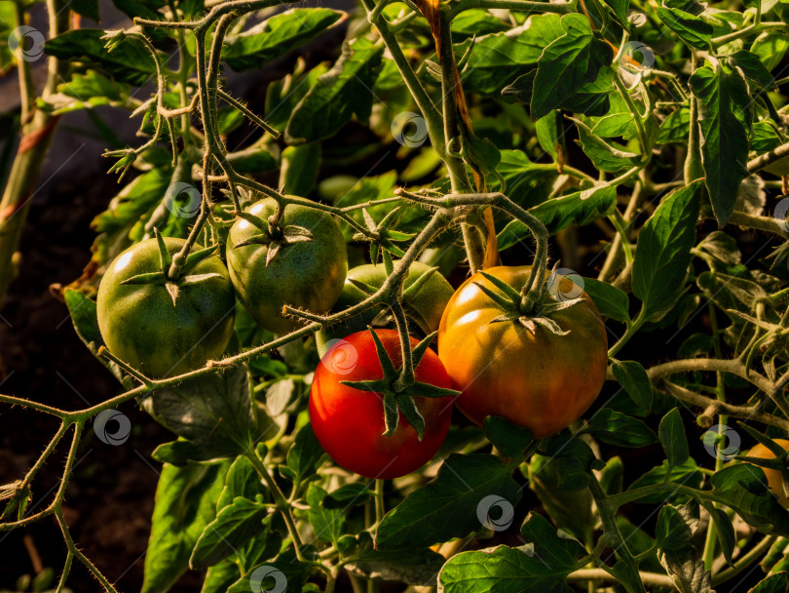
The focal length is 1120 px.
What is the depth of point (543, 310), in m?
0.52
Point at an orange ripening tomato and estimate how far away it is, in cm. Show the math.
Position in the image: (522, 356)
Opposite edges: (442, 323), (600, 387)
Span in the image = √((600 − 442)² + (387 − 323)²) = 170 px
Real span ≈ 8.0 cm
Distance from the camera = focal length × real span / span in the image = 1120 × 8.0 / 170 = 52.7 cm
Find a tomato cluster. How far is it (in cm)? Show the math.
Position in the image: (347, 347)
Opposite edges: (105, 281), (600, 386)
Span in the image = √((600 − 105)² + (386 − 281)²) = 506 px
Real span ≈ 24.7 cm
Distance from the camera = focal length × real span / span in the image = 1120 × 24.7 / 506 = 54.7 cm
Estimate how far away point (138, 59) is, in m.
0.68
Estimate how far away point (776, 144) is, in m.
0.57
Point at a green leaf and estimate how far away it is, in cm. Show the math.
Position in the image: (724, 134)
Opposite edges: (718, 65), (726, 221)
Span in the image = √((726 − 718)² + (221 − 65)²) = 156 px
Real span ≈ 6.9 cm
Distance from the camera = focal length × real span / span in the image = 1120 × 6.9 / 156 = 49.5 cm
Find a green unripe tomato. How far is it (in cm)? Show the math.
Position in the image: (164, 320)
Opposite edges: (97, 296), (232, 331)
Span in the image = √((232 − 97)² + (331 − 296)²) = 139 px
Real span ≈ 6.9 cm
Distance from the camera = focal length × real span / span in the image = 1120 × 6.9 / 139 = 55.6 cm
